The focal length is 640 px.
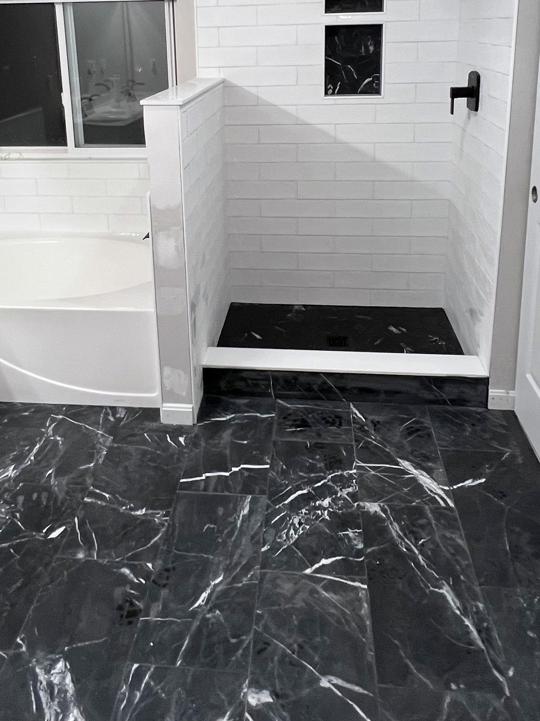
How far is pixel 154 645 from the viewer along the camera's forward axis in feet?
6.09

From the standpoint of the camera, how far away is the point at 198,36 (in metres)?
2.97

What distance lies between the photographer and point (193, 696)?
5.74 ft

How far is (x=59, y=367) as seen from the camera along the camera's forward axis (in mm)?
2709

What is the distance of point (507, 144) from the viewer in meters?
2.24

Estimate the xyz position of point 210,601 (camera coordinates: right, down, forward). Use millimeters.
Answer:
(-170, 604, 1976)

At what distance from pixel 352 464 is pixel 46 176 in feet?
7.24

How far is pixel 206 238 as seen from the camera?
111 inches

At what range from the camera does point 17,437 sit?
2.60 m

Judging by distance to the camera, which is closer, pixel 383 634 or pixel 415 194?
pixel 383 634

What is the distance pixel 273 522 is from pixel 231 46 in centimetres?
221

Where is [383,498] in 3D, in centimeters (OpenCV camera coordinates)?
(36, 40, 233)

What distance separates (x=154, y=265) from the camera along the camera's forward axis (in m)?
2.37

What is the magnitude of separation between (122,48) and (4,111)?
79 centimetres

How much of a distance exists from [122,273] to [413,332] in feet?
5.03

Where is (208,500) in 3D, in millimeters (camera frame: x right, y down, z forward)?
(-211, 416, 2314)

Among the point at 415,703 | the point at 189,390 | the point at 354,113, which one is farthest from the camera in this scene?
the point at 354,113

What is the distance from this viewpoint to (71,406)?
2.79 meters

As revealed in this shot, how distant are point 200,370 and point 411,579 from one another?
44.7 inches

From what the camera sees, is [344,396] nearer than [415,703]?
No

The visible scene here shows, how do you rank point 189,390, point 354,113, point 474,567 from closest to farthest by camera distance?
point 474,567 < point 189,390 < point 354,113

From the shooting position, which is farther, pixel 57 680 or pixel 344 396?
pixel 344 396

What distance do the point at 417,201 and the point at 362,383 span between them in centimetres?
111
